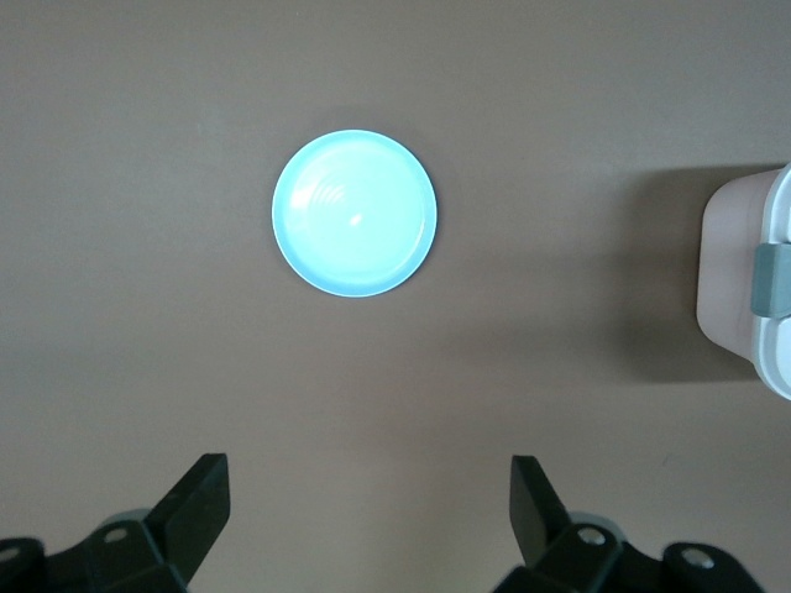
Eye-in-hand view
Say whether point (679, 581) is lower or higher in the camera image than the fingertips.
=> lower
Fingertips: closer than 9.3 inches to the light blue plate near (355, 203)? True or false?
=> false
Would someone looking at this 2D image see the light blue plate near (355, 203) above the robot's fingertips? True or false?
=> true
